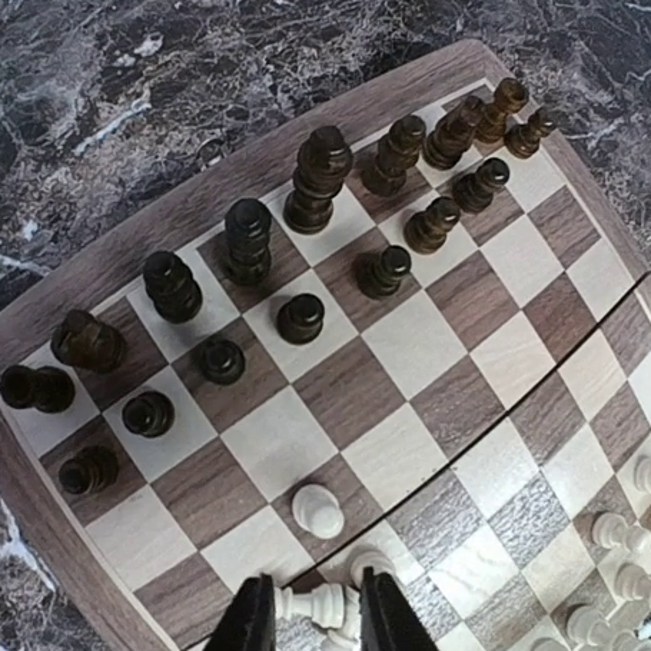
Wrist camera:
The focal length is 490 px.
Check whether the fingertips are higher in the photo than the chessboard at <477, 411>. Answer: nope
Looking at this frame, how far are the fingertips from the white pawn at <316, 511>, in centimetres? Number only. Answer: 6.3
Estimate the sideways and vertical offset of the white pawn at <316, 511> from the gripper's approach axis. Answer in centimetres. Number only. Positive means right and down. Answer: (0.1, 2.9)
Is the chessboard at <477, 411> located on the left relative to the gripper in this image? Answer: nope
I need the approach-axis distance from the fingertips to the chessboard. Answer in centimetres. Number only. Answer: 8.8
